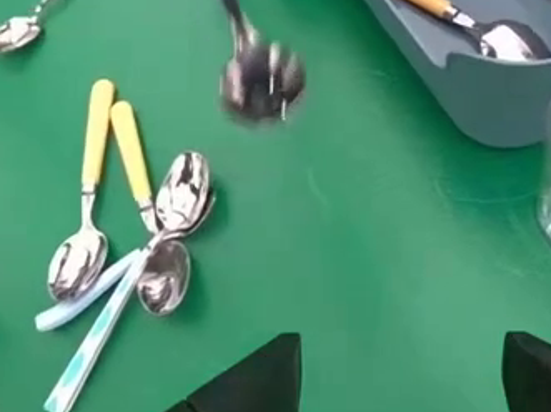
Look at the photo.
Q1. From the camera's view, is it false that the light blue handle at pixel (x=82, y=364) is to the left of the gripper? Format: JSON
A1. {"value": "no"}

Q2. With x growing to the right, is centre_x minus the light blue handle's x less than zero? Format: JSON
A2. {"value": "no"}

